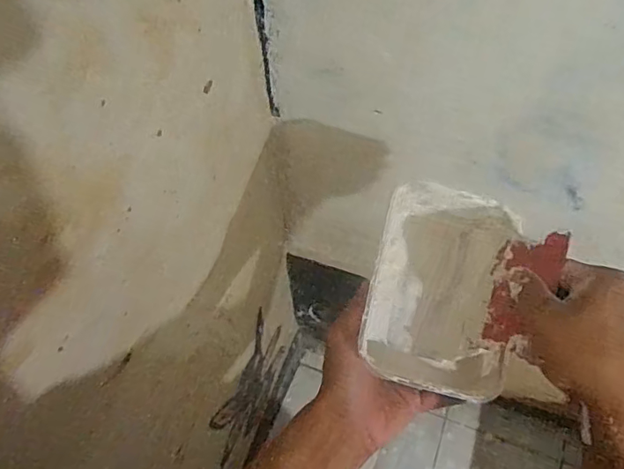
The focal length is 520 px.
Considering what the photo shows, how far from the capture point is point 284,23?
1.796ft

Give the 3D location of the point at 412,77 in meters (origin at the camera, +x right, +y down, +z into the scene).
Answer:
(0.106, -0.166, 0.549)

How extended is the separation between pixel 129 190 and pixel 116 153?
0.039 metres

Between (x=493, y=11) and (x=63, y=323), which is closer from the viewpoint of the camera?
(x=63, y=323)

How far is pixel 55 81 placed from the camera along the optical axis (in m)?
0.307

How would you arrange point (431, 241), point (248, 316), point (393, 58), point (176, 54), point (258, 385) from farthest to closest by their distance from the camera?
point (258, 385)
point (248, 316)
point (393, 58)
point (431, 241)
point (176, 54)

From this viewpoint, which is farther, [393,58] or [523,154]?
[523,154]

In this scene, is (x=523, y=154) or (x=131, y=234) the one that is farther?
(x=523, y=154)

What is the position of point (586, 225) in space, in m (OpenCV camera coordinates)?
(0.334, -0.011, 0.633)

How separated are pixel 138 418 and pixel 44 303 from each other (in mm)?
267

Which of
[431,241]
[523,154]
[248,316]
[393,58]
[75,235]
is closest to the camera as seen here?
[75,235]

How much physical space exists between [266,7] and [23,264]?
0.353m

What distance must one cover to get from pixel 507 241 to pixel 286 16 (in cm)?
31.8

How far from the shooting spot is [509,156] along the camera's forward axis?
598 mm

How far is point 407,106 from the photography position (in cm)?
59.0

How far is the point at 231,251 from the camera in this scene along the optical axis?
0.703 metres

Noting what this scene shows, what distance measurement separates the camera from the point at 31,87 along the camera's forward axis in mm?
290

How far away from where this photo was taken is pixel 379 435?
406 mm

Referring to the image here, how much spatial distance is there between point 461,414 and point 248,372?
654 mm

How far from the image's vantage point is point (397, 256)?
47.1 cm

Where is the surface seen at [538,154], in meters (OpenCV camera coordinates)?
(0.252, -0.089, 0.581)

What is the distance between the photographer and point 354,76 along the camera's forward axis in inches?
22.74

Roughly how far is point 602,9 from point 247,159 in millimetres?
401
